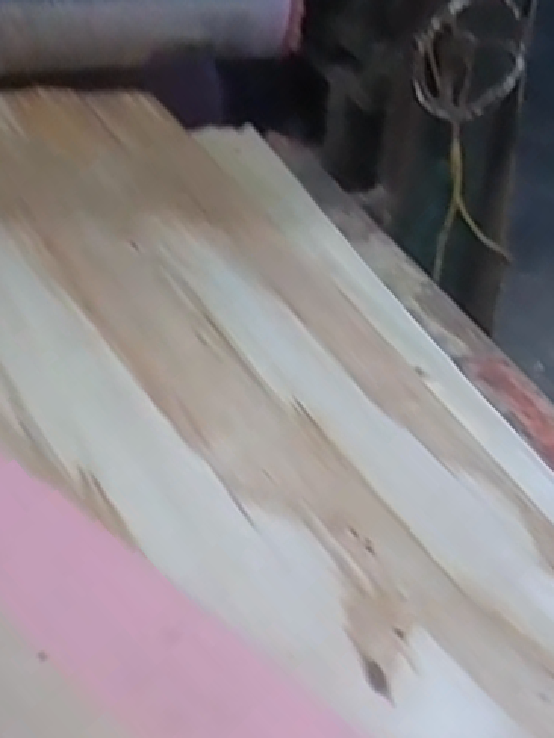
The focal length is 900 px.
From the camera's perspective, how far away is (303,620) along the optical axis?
64.4cm

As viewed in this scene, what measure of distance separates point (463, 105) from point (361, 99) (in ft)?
0.66

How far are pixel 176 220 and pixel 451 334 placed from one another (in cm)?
34.2

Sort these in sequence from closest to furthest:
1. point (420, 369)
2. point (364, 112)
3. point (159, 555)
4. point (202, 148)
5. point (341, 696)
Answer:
point (341, 696), point (159, 555), point (420, 369), point (202, 148), point (364, 112)

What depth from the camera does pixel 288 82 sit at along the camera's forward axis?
1532 millimetres

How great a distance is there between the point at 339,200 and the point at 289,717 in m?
0.82

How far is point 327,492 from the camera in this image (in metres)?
0.75

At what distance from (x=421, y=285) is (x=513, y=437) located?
293 mm

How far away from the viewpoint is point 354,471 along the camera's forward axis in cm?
77.7

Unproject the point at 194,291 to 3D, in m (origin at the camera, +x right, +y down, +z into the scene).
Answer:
(-0.082, -0.078, 0.927)

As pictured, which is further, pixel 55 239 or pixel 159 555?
pixel 55 239

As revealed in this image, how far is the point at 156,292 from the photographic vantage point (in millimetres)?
912

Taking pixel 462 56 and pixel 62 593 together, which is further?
pixel 462 56

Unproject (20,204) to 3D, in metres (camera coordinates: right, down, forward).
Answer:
(-0.271, -0.174, 0.993)

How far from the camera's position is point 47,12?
1095 mm

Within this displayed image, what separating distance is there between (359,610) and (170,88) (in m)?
0.94

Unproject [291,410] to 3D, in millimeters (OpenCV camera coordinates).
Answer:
(14, 38, 824)

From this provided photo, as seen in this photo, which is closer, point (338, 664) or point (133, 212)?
point (338, 664)

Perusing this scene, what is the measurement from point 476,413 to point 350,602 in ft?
0.97

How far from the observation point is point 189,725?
1.775ft

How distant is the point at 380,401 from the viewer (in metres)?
0.87

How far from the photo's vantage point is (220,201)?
1108 millimetres

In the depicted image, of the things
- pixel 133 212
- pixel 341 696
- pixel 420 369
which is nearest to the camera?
pixel 341 696
